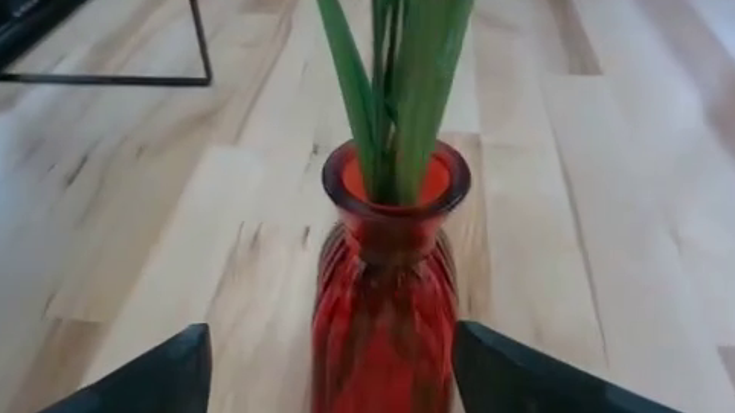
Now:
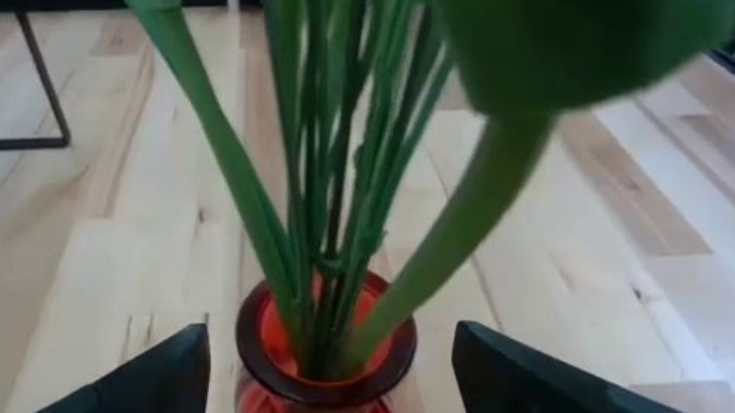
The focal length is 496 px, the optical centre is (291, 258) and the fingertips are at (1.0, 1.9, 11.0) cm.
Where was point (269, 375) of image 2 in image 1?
[347, 200]
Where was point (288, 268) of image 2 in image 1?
[370, 122]
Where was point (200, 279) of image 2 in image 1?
[308, 199]
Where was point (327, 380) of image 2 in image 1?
[389, 204]
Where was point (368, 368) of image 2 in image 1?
[422, 199]
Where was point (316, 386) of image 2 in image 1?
[380, 207]
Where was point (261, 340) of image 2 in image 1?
[344, 185]
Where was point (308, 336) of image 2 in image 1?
[378, 176]
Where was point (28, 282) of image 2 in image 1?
[163, 190]
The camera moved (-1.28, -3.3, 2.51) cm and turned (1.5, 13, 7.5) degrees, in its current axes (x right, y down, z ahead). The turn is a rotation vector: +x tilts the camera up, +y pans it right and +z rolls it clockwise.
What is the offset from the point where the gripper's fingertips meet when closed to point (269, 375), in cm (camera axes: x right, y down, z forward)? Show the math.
In image 1: (347, 200)
Lens distortion: small
Corrected for the turn = (347, 200) rotated by (-1.5, -13, -7.5) degrees = (227, 214)
Disparity in y = 214 − 375 = -161 px
Pixels from centre = 214 − 258 = -44 px
Depth = (focal length × move down − pixels from centre × move ahead) ÷ disparity = (496 × (-3.3) − (-44) × 2.51) ÷ (-161) = (-1636.8 − (-110.44)) ÷ (-161) = -1526.36 ÷ (-161) = 9.5 cm
Right of the camera = (x − centre x) × depth ÷ focal length = (269 − 291) × 9.5 ÷ 496 = -0.4 cm
Down from the camera = (y − centre y) × depth ÷ focal length = (375 − 258) × 9.5 ÷ 496 = 2.2 cm
Offset = (right, down, depth) − fingertips = (-0.4, 2.2, 9.5) − (1.0, 1.9, 11.0) = (-1.4, 0.3, -1.5) cm
If I closed now, would that point be between the fingertips? yes
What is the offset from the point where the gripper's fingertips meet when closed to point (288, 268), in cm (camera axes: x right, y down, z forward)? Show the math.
In image 1: (370, 122)
Lens distortion: small
Corrected for the turn = (370, 122) rotated by (-1.5, -13, -7.5) degrees = (240, 135)
Disparity in y = 135 − 268 = -133 px
Pixels from centre = 135 − 258 = -123 px
Depth = (focal length × move down − pixels from centre × move ahead) ÷ disparity = (496 × (-3.3) − (-123) × 2.51) ÷ (-133) = (-1636.8 − (-308.73)) ÷ (-133) = -1328.07 ÷ (-133) = 10.0 cm
Right of the camera = (x − centre x) × depth ÷ focal length = (288 − 291) × 10.0 ÷ 496 = -0.1 cm
Down from the camera = (y − centre y) × depth ÷ focal length = (268 − 258) × 10.0 ÷ 496 = 0.2 cm
Offset = (right, down, depth) − fingertips = (-0.1, 0.2, 10.0) − (1.0, 1.9, 11.0) = (-1.1, -1.7, -1.0) cm
If I closed now, would that point be between the fingertips? no
